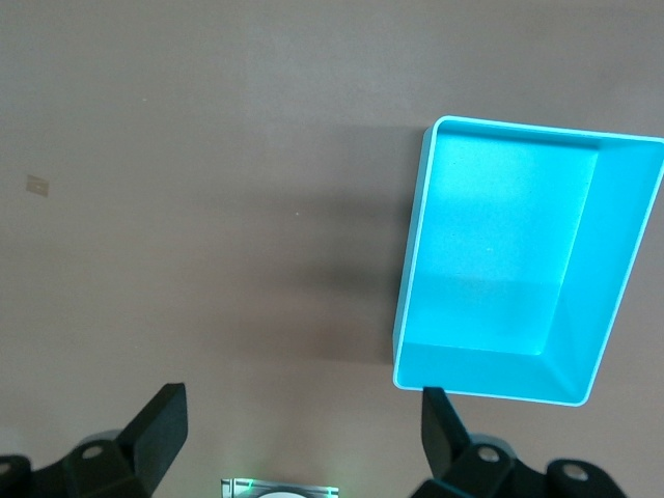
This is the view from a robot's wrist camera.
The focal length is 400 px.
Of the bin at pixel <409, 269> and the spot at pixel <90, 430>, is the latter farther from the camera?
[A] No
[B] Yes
[B]
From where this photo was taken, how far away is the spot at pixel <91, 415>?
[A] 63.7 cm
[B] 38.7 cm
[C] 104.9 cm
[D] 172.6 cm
[A]
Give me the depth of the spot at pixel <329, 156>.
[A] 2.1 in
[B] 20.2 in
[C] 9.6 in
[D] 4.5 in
[B]
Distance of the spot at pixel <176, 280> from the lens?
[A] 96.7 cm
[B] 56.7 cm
[B]
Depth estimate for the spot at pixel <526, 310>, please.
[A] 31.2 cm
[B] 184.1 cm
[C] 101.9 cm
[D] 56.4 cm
[D]
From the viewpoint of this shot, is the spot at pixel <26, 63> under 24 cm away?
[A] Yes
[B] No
[B]
